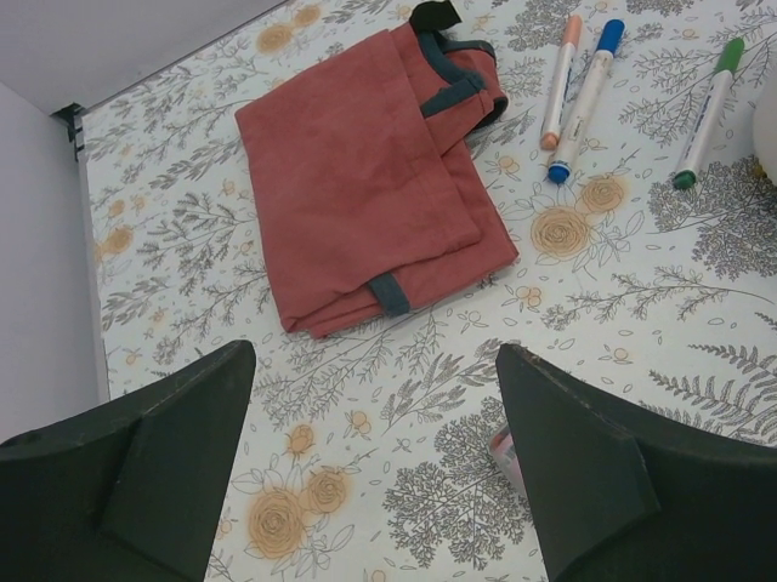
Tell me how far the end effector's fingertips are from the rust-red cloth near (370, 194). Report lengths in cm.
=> ~22.8 cm
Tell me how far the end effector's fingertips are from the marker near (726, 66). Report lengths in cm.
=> ~35.5 cm
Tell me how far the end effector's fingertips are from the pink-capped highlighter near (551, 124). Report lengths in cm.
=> ~28.1 cm
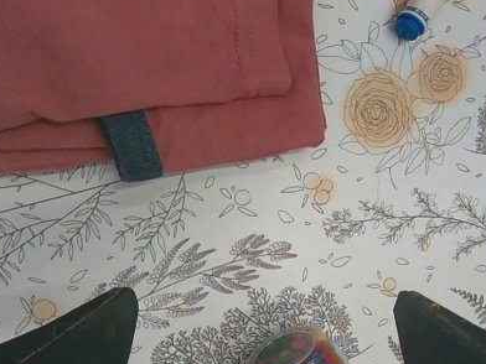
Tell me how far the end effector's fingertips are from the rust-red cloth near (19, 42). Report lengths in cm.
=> ~13.3 cm
